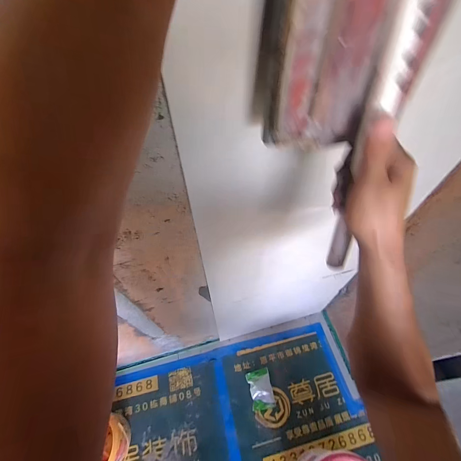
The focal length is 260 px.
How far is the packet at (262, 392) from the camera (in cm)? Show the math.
Edges: (255, 370), (265, 411)
Actual size ≈ 20.6 cm
Apparent size = √((265 − 255)² + (411 − 370)²) = 42 px
Depth = focal length × actual size ÷ apparent size = 260 × 20.6 ÷ 42 = 127.5 cm
